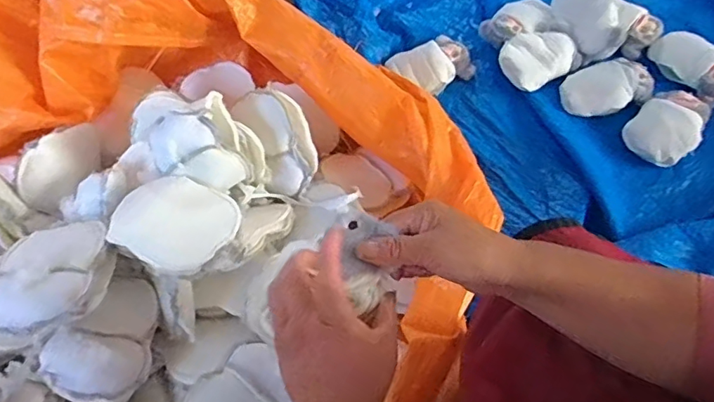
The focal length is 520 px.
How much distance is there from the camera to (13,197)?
30.25 inches

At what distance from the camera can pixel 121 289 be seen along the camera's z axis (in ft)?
2.365

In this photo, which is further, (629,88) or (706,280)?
(629,88)

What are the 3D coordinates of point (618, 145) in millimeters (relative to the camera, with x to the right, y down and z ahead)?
(504, -108, 996)

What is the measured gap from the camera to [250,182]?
812 mm

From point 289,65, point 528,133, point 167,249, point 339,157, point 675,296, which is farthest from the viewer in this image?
point 528,133

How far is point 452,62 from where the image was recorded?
108.7 cm

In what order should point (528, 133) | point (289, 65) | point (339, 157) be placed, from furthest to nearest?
point (528, 133)
point (339, 157)
point (289, 65)

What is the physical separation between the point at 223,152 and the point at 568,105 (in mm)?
707

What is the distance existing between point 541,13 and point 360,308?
951mm

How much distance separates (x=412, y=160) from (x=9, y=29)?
0.716m

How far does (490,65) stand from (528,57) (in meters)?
0.083

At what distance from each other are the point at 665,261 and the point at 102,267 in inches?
32.36

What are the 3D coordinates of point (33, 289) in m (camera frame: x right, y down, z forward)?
(-0.380, 0.103, 0.612)

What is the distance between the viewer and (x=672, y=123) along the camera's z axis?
96.0cm

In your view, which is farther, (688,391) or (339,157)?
(339,157)

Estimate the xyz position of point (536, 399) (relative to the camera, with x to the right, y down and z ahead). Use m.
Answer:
(0.148, 0.163, 0.428)

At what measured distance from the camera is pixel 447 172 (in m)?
0.806

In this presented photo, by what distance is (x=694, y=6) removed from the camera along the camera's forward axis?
45.29 inches

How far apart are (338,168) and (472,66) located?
0.405 meters

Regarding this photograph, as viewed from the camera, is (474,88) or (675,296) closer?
(675,296)

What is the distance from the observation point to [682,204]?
917mm

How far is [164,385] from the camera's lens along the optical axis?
2.397 ft
